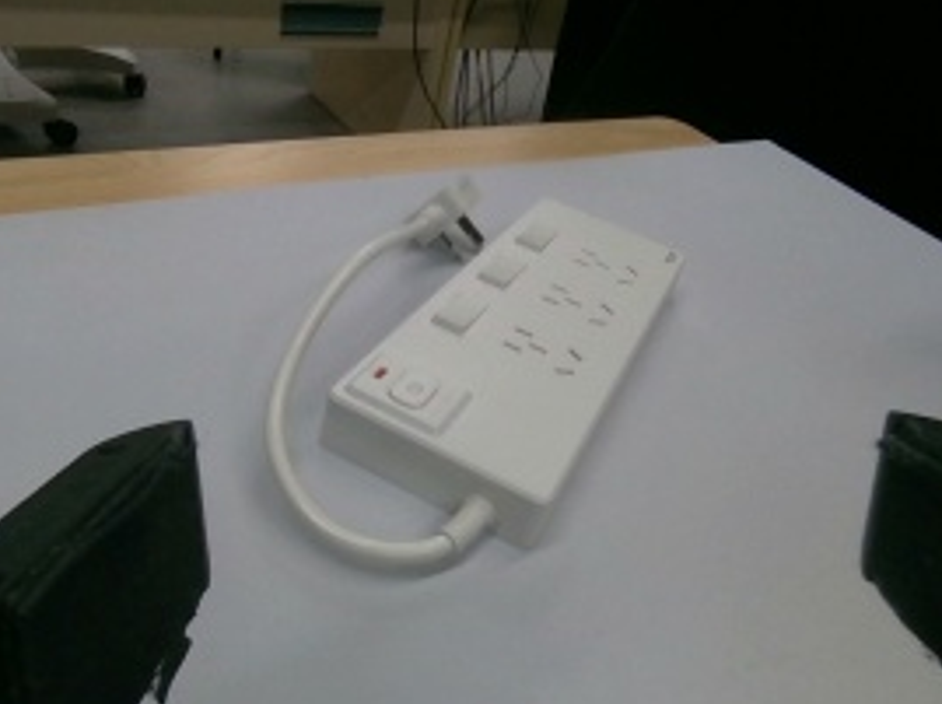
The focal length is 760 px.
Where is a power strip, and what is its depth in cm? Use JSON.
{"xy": [467, 408], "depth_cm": 27.3}
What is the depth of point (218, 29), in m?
1.374
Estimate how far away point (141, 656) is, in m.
0.078
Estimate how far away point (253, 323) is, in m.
0.324
